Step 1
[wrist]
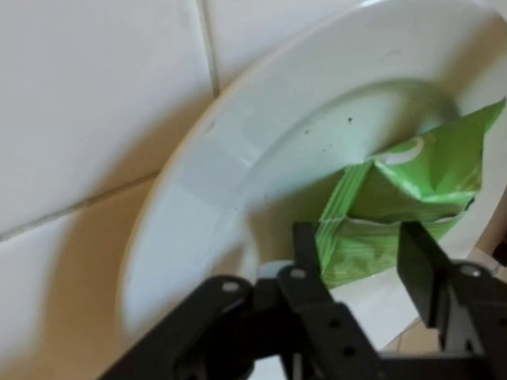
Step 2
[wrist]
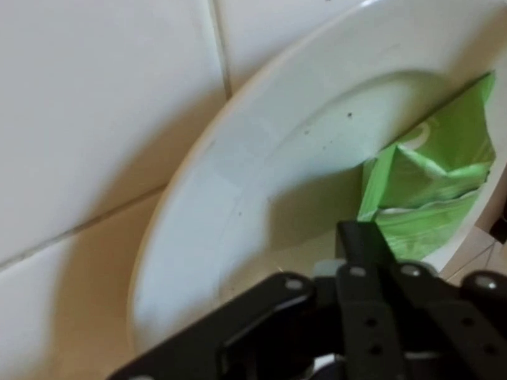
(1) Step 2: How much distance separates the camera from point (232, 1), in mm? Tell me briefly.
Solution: The camera is 130 mm from point (232, 1).
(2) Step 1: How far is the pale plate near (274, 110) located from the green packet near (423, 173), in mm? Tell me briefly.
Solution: I'd say 67 mm.
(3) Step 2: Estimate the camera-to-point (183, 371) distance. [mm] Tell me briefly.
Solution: It's about 90 mm away.
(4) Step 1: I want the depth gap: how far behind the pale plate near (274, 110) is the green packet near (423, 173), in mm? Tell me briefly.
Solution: Around 27 mm deeper.
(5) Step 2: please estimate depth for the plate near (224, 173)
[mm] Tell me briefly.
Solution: Estimated at 143 mm.
